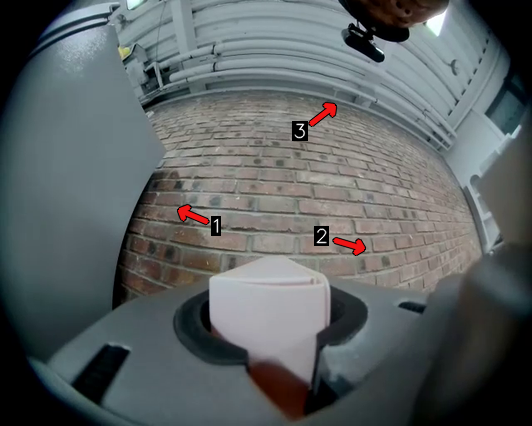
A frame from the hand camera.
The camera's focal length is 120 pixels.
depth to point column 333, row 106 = 78 cm
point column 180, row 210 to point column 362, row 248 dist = 57 cm
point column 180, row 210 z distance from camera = 35 cm
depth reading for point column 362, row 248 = 32 cm
